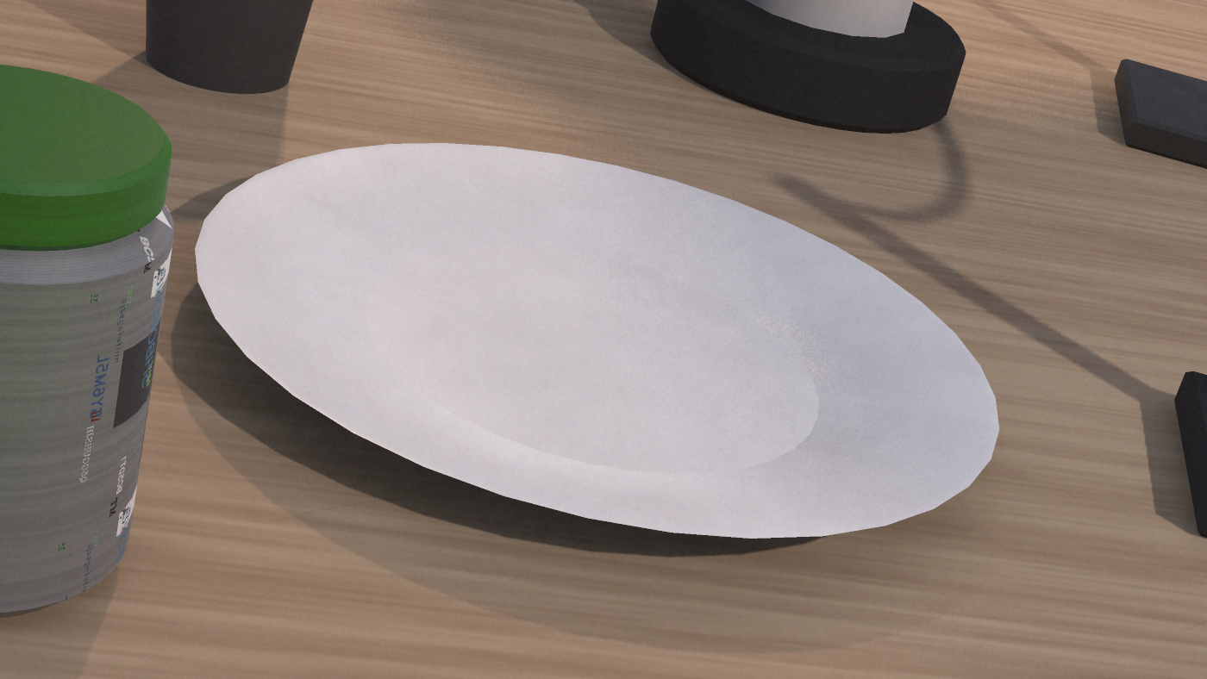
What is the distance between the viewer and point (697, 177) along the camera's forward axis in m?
0.779

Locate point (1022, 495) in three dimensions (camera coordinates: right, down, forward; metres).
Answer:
(0.127, 0.047, 0.601)

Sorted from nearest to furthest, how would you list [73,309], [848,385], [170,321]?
[73,309]
[170,321]
[848,385]

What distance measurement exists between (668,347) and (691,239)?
76 millimetres

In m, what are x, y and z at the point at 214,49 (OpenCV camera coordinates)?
(-0.143, -0.107, 0.734)

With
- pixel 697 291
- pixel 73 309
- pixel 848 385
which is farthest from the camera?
pixel 697 291

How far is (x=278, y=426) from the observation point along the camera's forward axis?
53.7 centimetres

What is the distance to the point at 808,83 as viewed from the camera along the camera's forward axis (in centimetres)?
85.7

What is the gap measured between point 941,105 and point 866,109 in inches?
1.93

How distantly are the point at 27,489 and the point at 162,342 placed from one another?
0.150 meters

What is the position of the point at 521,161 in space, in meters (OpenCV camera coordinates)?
(-0.029, -0.063, 0.705)

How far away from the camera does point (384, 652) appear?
1.502ft

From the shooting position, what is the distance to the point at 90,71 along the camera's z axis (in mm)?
732

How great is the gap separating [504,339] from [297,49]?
209 mm

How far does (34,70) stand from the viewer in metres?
0.440

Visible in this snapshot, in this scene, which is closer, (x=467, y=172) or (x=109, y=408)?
(x=109, y=408)

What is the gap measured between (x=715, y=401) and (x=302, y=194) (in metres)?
0.151

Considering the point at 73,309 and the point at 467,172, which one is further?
the point at 467,172

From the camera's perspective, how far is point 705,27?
2.854ft

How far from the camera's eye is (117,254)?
0.408 meters

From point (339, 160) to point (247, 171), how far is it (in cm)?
3.8

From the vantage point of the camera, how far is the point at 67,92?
0.433 meters

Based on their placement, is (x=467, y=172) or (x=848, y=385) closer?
(x=848, y=385)
